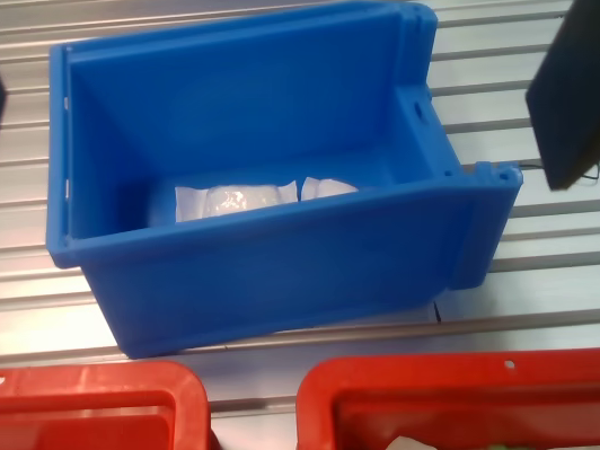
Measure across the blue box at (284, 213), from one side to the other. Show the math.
Actual size: about 18.8 cm
Edges: (255, 17), (301, 326)
Apparent size = sqrt((301 - 255)^2 + (326 - 17)^2) = 312 px
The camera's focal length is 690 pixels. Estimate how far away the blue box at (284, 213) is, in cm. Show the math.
Depth = focal length * actual size / apparent size = 690 * 18.8 / 312 = 41.6 cm
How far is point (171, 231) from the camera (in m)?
0.32
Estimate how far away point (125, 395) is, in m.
0.32
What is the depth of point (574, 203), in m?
0.47
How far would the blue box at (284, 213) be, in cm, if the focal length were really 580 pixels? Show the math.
Depth = focal length * actual size / apparent size = 580 * 18.8 / 312 = 34.9 cm
